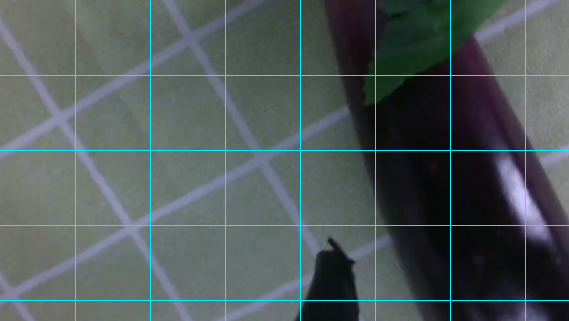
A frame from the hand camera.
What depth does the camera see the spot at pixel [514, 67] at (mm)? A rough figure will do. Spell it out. one hundred sixty-nine millimetres
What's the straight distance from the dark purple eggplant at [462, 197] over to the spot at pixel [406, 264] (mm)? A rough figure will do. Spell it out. twenty-four millimetres
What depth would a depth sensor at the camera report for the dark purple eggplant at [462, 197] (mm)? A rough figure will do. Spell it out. one hundred twenty-seven millimetres
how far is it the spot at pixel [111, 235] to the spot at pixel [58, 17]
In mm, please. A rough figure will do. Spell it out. sixty-seven millimetres
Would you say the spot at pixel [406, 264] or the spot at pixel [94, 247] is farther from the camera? the spot at pixel [94, 247]
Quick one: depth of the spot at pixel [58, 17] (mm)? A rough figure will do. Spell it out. one hundred seventy-seven millimetres
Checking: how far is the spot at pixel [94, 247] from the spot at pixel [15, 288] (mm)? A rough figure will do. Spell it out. thirty millimetres
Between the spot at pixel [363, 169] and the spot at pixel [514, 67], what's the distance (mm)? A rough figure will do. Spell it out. fifty-one millimetres
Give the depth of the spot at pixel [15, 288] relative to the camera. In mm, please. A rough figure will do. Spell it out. one hundred ninety-four millimetres
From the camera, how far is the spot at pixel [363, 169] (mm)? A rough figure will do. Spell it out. one hundred seventy-seven millimetres
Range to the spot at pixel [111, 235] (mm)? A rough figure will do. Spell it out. one hundred eighty-eight millimetres
